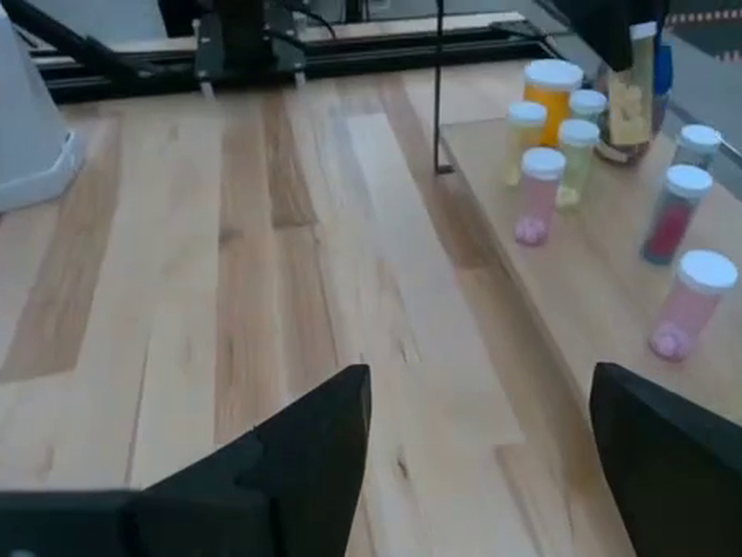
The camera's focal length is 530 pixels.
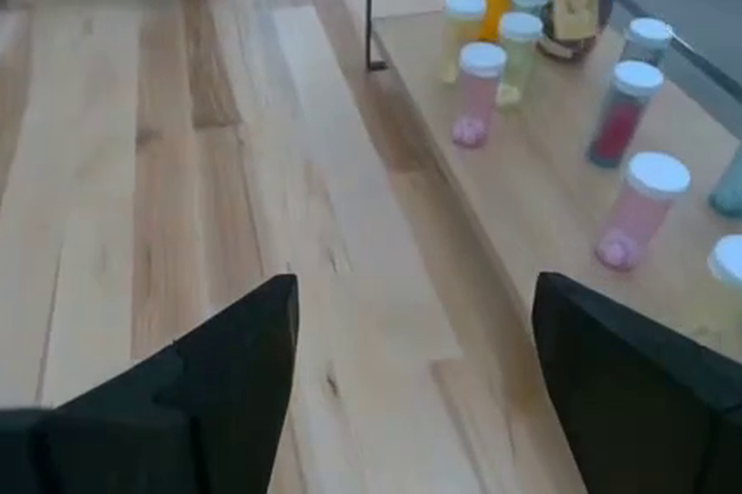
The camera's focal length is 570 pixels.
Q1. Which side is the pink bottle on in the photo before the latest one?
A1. right

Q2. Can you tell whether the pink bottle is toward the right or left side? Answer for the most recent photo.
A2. right

